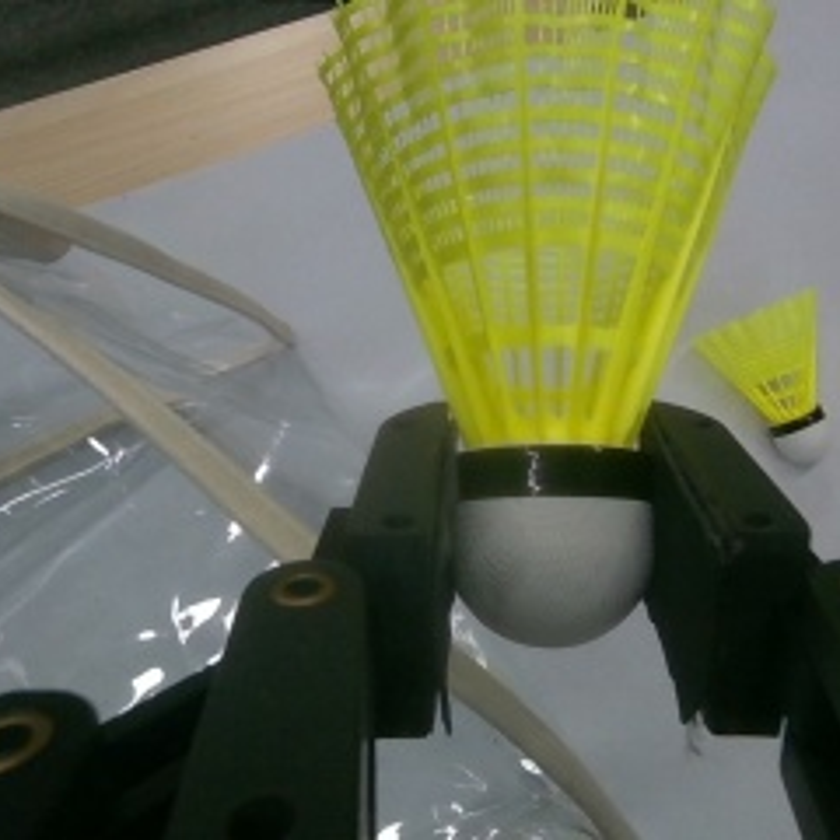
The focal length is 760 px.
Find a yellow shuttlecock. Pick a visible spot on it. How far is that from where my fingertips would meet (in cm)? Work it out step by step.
Where the fingertips would meet: pixel (538, 470), depth ≈ 11.4 cm
Yellow shuttlecock: pixel (757, 348), depth ≈ 36.0 cm
Ahead = object depth − fingertip depth = 36.0 − 11.4 = 24.6 cm
Right of the fingertips ≈ 12.5 cm
Down from the fingertips ≈ -4.2 cm
Straight-line distance = √(ahead² + right² + down²) = √(24.6² + 12.5² + (-4.2)²) = 27.9 cm
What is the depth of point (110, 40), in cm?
129.9
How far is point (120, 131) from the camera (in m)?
0.433
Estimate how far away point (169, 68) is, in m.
0.458
